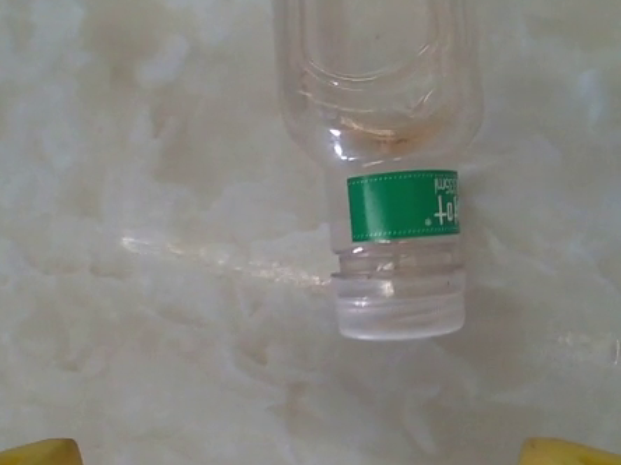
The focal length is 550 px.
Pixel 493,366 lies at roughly 193 millimetres from the camera.
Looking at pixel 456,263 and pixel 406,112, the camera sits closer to pixel 456,263.
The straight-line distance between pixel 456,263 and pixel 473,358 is 52 millimetres.
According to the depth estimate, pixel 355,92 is 198 millimetres from the camera.
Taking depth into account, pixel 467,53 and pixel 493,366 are 110 millimetres apart.
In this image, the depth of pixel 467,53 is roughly 196 millimetres.
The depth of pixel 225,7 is 218 millimetres.
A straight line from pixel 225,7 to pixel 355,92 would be 66 millimetres long.
